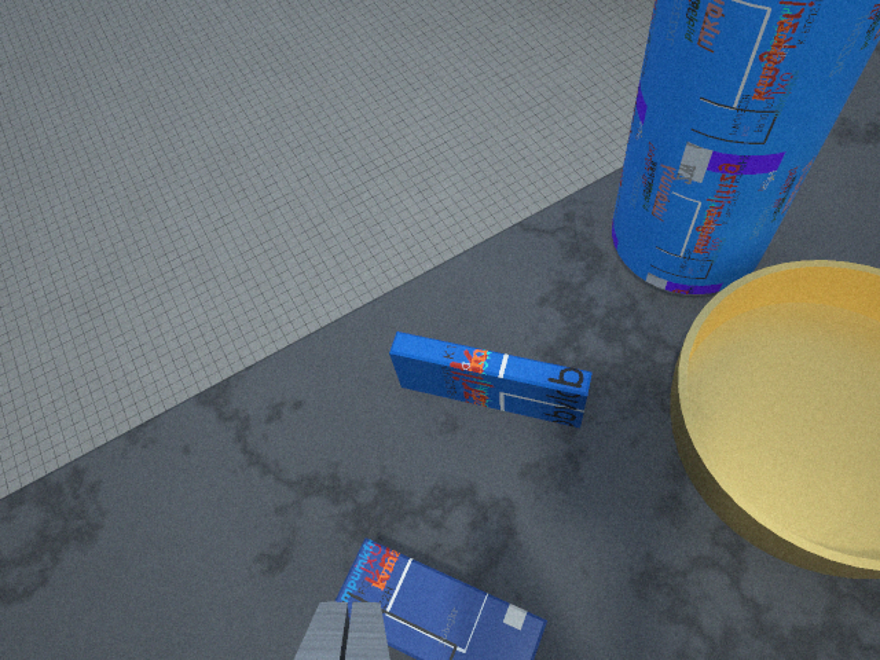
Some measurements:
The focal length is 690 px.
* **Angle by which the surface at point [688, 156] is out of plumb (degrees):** 0
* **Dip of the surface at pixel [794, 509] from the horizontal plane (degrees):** 0
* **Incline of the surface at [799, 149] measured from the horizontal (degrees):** 90
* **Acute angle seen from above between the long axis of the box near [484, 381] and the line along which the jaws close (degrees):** 16
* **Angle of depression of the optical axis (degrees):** 61
